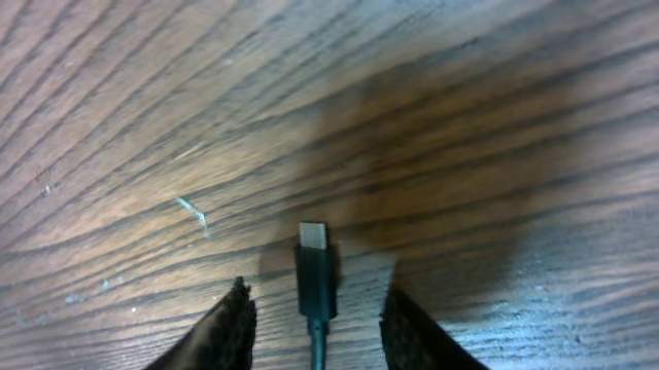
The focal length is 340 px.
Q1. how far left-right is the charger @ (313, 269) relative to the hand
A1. 3 millimeters left

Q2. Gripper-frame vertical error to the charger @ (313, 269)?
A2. 11 millimeters up

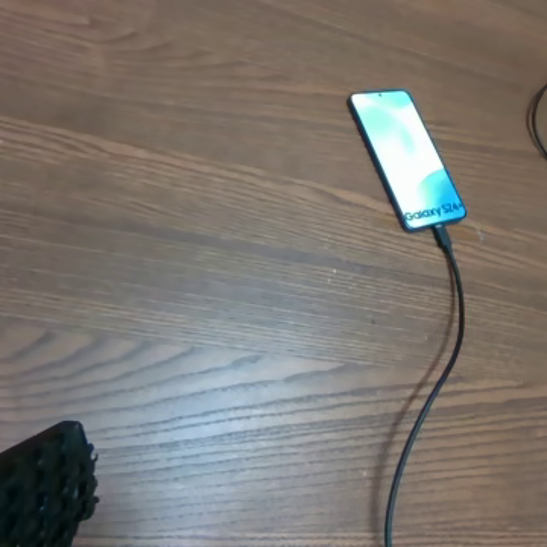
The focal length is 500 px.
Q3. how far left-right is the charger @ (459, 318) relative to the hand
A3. 118 millimeters right

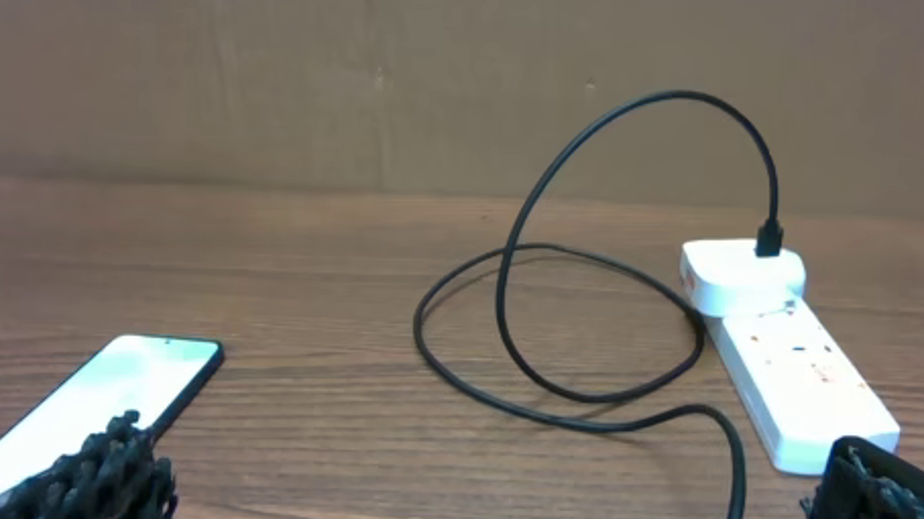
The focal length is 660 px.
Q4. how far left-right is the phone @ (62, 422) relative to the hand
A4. 234 millimeters left

